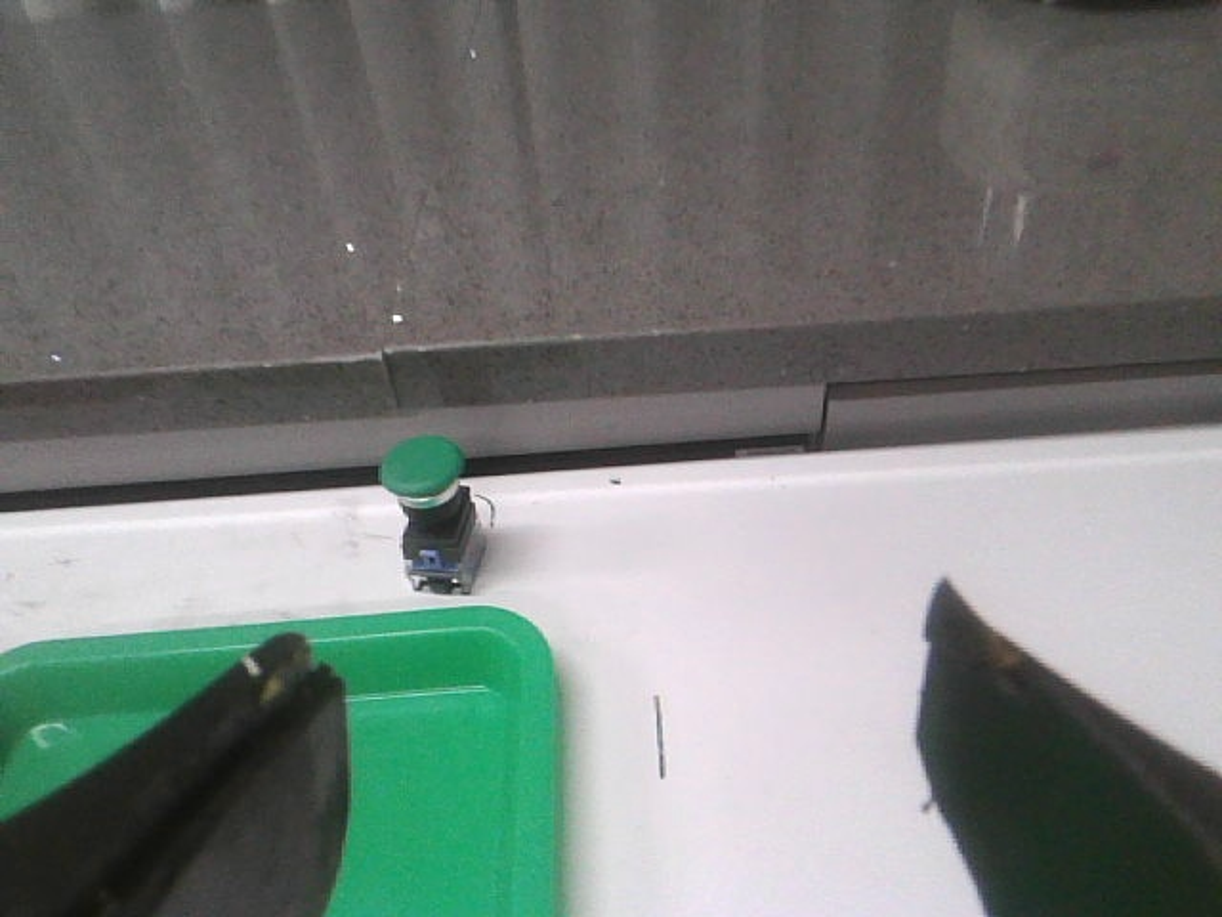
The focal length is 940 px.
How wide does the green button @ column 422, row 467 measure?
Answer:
3.7cm.
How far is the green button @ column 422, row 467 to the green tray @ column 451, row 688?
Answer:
9.9cm.
